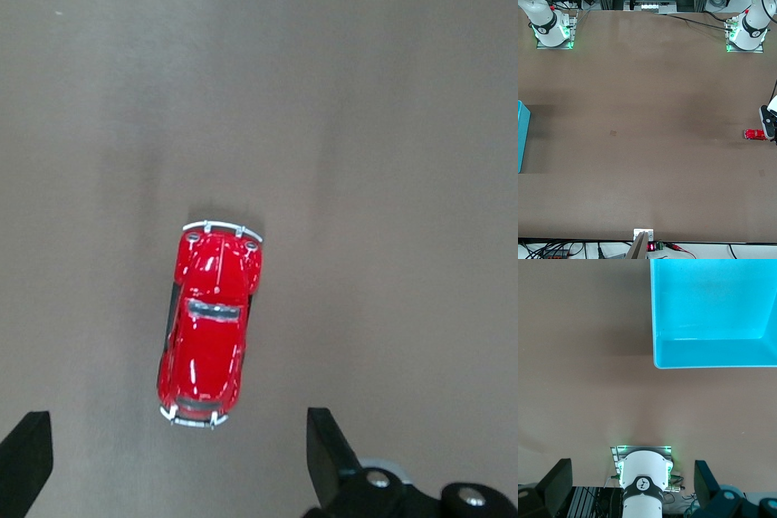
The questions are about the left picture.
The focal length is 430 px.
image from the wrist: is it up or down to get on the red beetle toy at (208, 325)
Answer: up
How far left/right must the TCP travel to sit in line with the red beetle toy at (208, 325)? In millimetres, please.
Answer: right: 10 mm
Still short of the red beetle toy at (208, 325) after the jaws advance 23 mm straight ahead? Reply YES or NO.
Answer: YES
